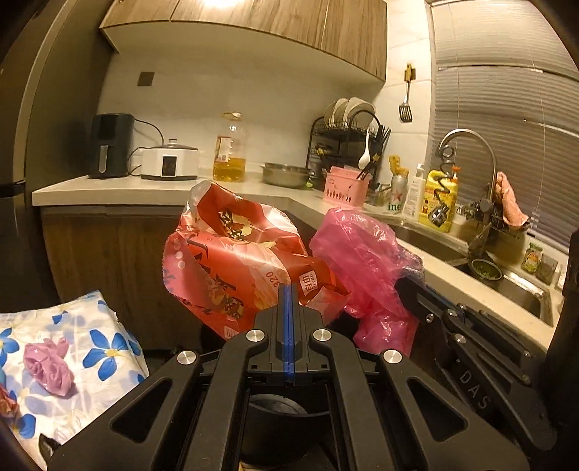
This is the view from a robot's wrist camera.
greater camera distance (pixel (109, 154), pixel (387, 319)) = pixel (109, 154)
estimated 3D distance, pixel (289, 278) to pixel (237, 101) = 125.9 cm
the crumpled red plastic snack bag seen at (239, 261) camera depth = 12.9 cm
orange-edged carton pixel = not found
